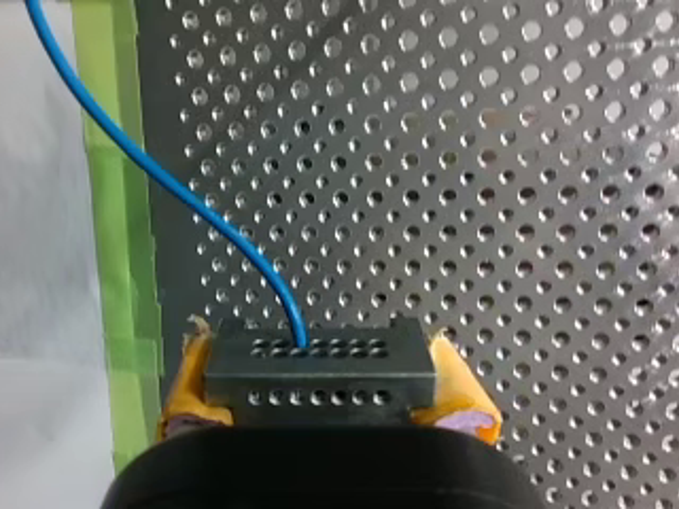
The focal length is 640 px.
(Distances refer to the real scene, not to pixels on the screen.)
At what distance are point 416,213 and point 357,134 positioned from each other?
0.179ft

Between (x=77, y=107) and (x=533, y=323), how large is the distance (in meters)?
0.299

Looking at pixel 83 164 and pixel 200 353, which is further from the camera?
pixel 83 164

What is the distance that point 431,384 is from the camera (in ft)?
0.364

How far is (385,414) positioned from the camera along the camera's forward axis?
11.2 cm

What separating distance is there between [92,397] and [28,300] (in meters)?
0.083

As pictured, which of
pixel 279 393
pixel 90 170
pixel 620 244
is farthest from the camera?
pixel 90 170

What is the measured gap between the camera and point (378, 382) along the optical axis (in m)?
0.110

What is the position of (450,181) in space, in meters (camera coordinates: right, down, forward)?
(0.060, -0.040, 0.351)

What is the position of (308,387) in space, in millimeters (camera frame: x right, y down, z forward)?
(-5, 23, 110)

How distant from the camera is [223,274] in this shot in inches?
15.59

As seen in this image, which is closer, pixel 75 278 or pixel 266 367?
pixel 266 367

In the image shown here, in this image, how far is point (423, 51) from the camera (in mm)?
336

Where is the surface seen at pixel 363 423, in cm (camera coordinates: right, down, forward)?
(0.4, 3.0, 11.2)

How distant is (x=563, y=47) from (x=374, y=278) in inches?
6.09

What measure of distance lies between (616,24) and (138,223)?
286 mm

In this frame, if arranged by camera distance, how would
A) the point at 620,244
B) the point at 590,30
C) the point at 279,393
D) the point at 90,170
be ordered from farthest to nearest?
1. the point at 90,170
2. the point at 620,244
3. the point at 590,30
4. the point at 279,393

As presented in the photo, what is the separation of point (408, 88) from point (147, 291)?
208mm

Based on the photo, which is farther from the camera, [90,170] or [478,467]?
[90,170]

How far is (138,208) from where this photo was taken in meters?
0.396

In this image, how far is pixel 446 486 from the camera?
7.8 centimetres

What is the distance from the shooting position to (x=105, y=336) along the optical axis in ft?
1.408

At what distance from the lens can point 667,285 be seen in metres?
0.344
